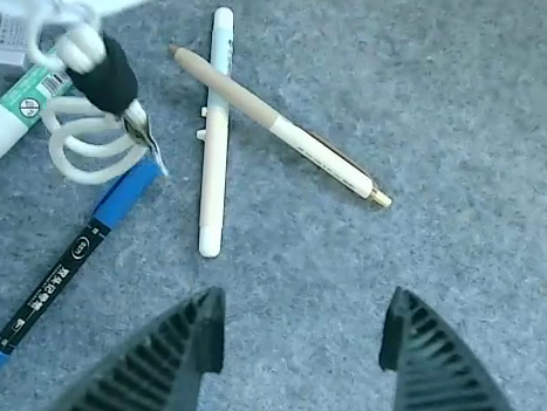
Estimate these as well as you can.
pixel (405, 194) depth (from camera): 29.8cm
viewer distance to the white pen at (214, 134): 28.5cm
pixel (29, 185) camera depth: 27.4cm
